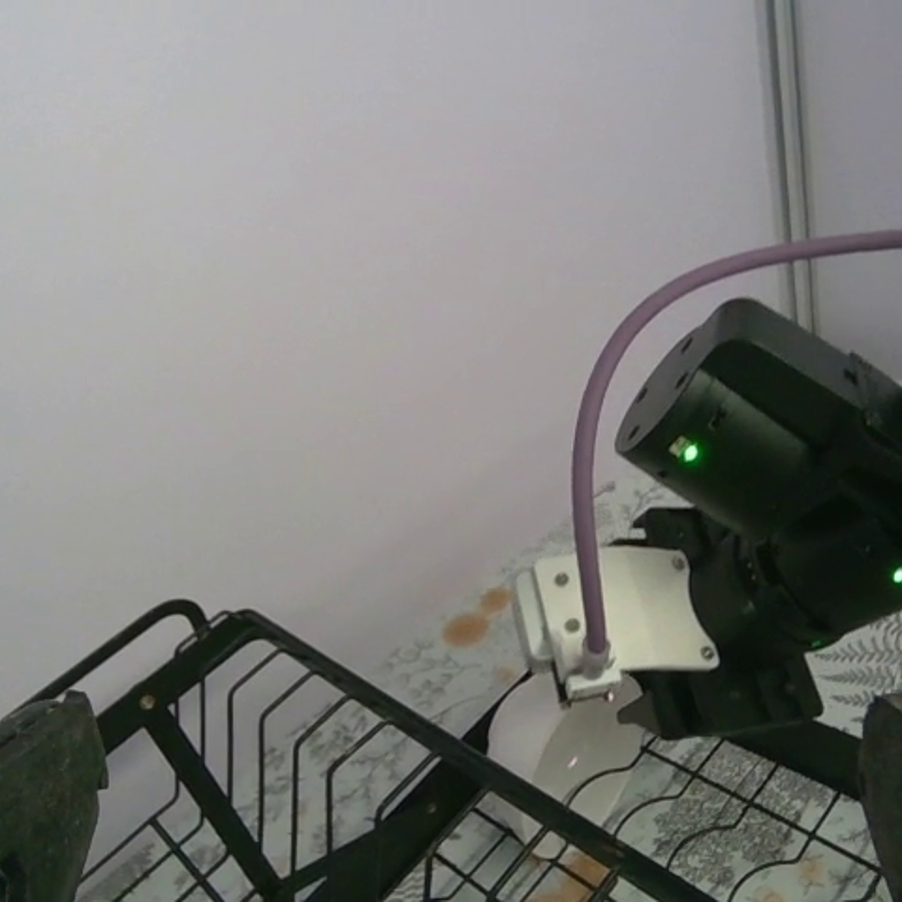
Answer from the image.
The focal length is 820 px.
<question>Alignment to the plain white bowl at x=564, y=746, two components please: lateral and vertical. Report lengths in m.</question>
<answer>Getting the TCP in line with the plain white bowl at x=564, y=746 takes 0.055 m right and 0.284 m down.</answer>
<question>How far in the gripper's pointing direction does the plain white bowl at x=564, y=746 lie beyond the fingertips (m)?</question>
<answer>For the fingertips to be even with the plain white bowl at x=564, y=746, the arm must advance 0.283 m.</answer>
